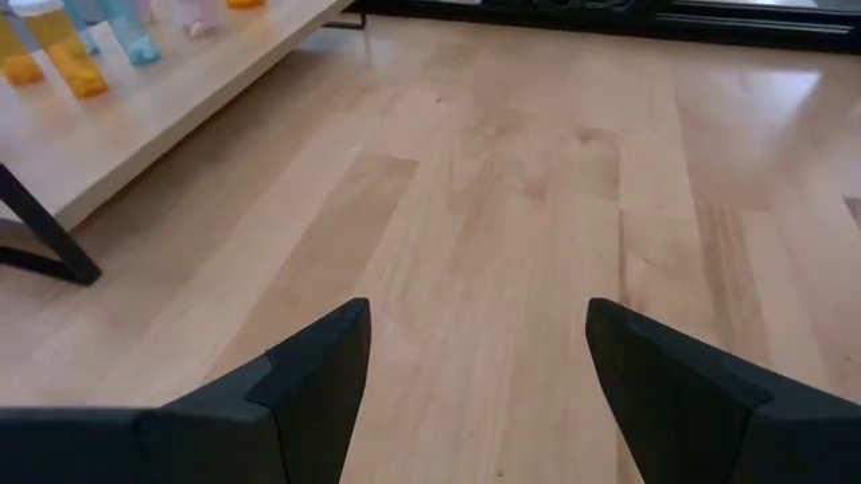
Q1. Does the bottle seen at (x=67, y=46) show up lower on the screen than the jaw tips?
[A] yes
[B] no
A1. B

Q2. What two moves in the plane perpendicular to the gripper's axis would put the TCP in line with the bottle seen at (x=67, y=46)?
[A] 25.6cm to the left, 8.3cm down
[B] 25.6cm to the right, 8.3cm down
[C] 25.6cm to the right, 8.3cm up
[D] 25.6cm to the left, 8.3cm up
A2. D

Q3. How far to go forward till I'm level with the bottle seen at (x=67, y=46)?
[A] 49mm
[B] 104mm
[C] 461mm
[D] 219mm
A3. D

